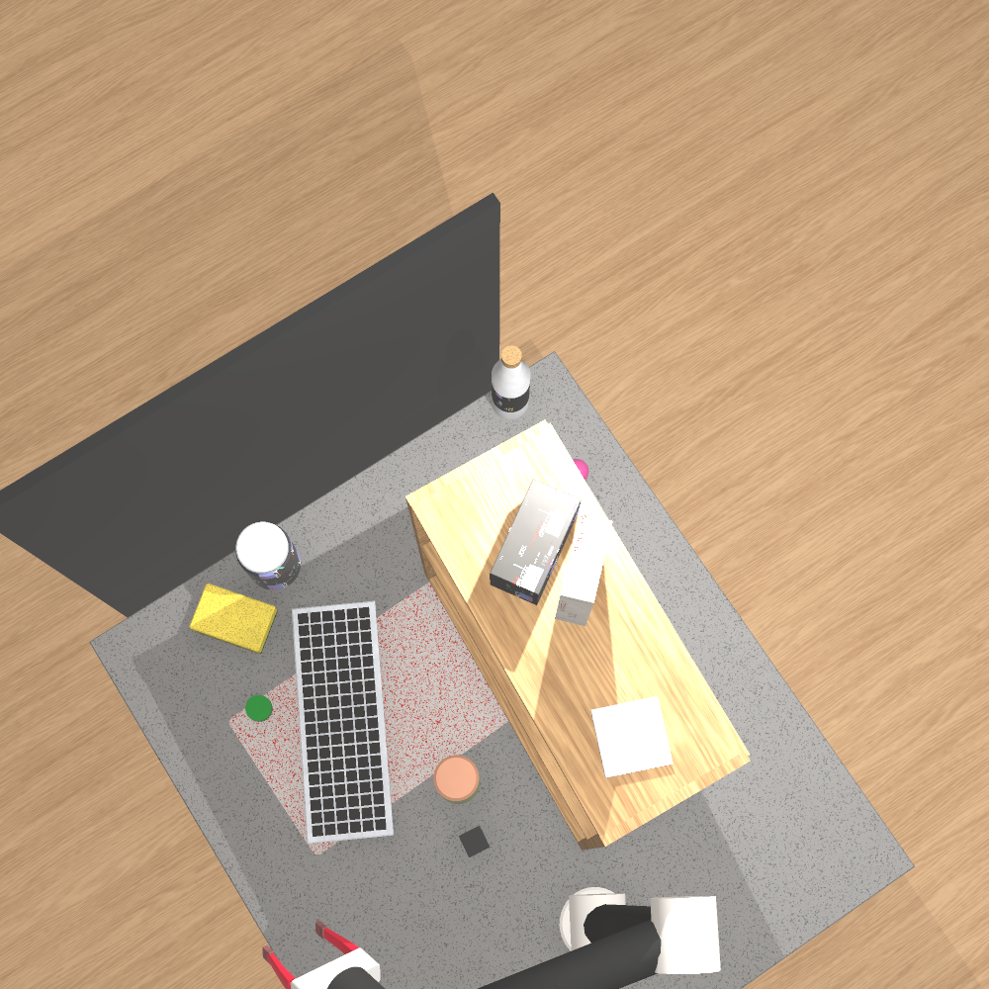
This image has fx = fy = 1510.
Prompt: What's the depth to the point at 563,764? (Unit: m) Just the number.
Response: 1.80

Prompt: Of the box at 534,542 and the point at 141,305, which one is farther from the camera?
Response: point at 141,305

Prompt: Work out how far the point at 559,98 is from the camera's viewpoint. (Unit: m) Just the number.
Response: 3.35

